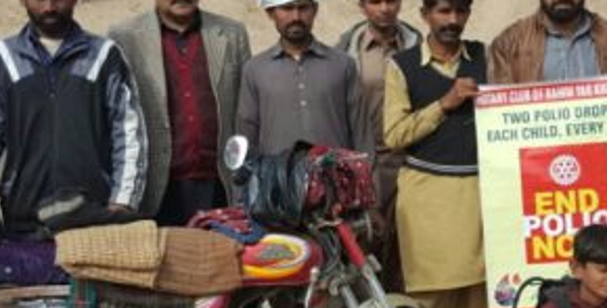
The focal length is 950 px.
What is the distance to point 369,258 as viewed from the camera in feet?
13.0

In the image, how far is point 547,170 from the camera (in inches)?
163

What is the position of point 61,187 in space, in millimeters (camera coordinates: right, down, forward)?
(-970, 133, 3913)

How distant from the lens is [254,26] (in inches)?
801

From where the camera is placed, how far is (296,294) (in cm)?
392

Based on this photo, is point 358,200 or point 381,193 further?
point 381,193

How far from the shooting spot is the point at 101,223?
3782 mm

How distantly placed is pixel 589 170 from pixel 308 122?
126 cm

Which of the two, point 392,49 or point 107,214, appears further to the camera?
point 392,49

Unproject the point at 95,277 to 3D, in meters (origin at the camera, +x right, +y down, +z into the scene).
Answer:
(-0.75, 0.45, 3.53)

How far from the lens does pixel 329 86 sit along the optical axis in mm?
4349

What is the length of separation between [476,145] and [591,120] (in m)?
0.51

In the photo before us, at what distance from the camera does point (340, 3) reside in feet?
73.3

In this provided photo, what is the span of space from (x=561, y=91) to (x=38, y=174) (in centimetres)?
223

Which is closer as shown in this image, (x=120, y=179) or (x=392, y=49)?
(x=120, y=179)

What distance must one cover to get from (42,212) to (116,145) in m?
0.47

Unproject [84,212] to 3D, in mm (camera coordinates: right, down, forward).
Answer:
(-837, 224, 3729)

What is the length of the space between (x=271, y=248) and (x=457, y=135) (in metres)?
1.06

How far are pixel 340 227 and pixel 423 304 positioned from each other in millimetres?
777

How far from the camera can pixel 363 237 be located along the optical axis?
13.2 ft

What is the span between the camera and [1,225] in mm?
4203
